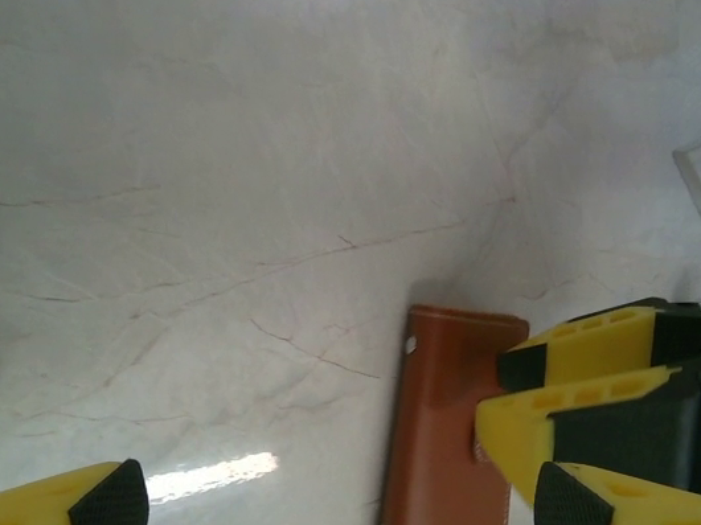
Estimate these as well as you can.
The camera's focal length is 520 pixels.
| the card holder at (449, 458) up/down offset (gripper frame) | 0.075 m down |
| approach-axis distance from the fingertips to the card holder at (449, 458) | 0.087 m |
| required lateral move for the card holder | right |
